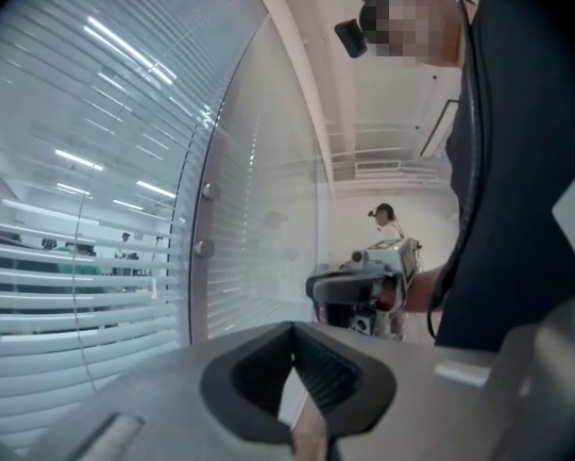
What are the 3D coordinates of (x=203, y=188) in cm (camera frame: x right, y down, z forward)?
(-14.6, -7.5, 25.9)

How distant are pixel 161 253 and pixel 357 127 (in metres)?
3.503

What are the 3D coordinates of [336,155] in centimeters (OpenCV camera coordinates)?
(108.0, -165.5, 335.1)

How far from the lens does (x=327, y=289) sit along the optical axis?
0.167 m

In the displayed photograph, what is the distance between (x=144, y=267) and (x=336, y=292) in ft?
0.820

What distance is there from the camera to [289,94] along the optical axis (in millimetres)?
847

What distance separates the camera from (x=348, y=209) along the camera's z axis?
3.418 metres

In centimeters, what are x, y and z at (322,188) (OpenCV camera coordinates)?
(40.2, -47.9, 180.9)

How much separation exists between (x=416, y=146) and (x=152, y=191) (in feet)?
14.026

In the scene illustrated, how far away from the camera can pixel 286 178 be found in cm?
69.5

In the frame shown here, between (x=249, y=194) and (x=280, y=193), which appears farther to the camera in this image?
(x=280, y=193)

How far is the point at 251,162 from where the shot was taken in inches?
16.82

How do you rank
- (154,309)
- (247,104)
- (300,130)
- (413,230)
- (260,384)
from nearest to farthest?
(260,384)
(154,309)
(247,104)
(300,130)
(413,230)

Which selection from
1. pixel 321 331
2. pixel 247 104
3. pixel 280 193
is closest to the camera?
pixel 321 331

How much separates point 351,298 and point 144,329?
0.277 m

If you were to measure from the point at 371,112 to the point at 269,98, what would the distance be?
2778 millimetres

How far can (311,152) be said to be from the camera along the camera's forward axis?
133.1 cm

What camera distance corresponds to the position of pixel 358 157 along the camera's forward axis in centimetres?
337.1

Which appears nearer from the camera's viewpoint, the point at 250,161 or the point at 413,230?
the point at 250,161

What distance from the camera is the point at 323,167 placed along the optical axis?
2004 mm

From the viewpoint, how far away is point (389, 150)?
3.037 m

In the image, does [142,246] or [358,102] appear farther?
[358,102]

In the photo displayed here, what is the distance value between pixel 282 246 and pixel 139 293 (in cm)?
48.8
